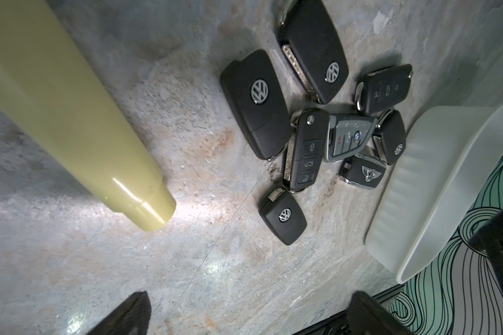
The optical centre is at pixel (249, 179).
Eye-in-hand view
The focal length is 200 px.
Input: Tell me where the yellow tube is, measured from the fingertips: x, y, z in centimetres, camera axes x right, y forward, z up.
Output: (-7.0, -3.1, 8.7)
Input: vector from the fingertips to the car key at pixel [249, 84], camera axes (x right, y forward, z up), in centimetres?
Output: (0.1, 2.2, 10.5)
